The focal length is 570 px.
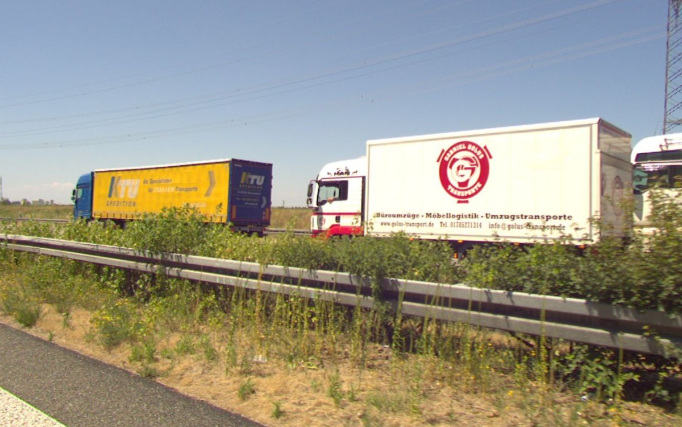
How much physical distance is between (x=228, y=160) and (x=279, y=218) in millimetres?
3571

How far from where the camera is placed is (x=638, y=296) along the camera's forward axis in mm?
3828

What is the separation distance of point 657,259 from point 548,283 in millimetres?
786

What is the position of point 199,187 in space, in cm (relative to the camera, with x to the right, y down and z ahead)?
(-694, -127, 2773)

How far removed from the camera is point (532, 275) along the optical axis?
449cm

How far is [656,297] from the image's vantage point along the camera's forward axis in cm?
376

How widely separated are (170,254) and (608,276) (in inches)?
216

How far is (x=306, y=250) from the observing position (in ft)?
19.7

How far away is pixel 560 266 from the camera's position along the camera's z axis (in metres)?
4.56

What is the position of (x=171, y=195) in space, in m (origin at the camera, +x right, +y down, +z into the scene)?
(-8.72, -0.91, 29.25)

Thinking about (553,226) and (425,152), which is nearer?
(553,226)

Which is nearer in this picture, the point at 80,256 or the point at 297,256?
the point at 297,256

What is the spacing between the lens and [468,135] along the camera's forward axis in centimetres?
1365

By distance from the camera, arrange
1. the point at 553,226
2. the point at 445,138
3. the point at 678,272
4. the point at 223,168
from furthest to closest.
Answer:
the point at 223,168
the point at 445,138
the point at 553,226
the point at 678,272

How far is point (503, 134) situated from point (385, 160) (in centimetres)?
359

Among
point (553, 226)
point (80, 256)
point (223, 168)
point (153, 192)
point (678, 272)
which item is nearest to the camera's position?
point (678, 272)

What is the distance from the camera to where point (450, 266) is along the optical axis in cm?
510

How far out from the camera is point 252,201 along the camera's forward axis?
2511 cm

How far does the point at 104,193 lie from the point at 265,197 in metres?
14.1

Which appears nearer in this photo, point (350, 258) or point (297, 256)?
point (350, 258)

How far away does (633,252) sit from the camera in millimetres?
4240

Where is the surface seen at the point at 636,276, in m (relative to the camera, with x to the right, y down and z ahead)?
(2.16, 0.45, 4.16)

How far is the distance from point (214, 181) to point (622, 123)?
766 inches
